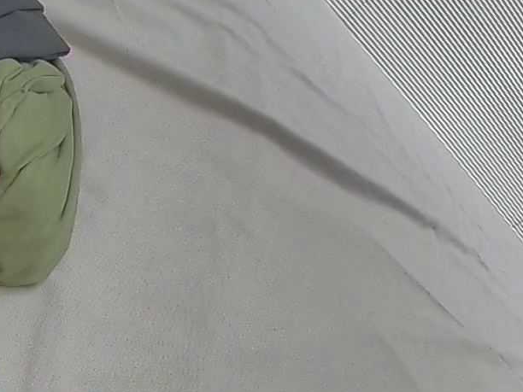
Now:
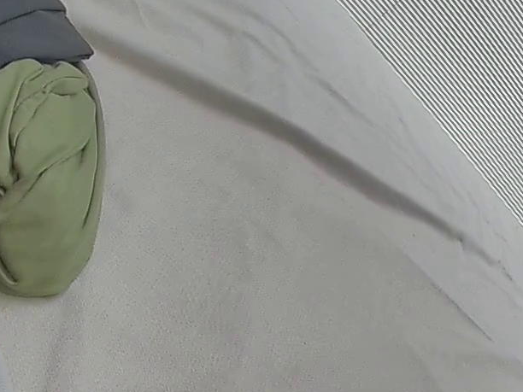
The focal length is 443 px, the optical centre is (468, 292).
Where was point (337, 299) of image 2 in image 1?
[307, 286]
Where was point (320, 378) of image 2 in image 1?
[290, 362]
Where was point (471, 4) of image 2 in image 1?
out of view
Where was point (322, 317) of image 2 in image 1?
[292, 303]
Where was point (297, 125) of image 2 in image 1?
[271, 116]
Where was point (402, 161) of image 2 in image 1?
[376, 151]
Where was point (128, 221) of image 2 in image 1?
[104, 213]
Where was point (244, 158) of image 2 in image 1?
[217, 149]
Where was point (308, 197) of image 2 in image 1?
[281, 187]
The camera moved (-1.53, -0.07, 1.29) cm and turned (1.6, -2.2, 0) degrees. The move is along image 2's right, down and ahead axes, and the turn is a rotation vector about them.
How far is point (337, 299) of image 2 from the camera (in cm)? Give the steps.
Same point in image 1: (307, 286)
Lens distortion: too large to triangulate
Depth ≈ 38.0 cm
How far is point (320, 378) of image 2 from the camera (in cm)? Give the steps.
Same point in image 1: (290, 362)
Lens distortion: too large to triangulate
Depth ≈ 31.7 cm
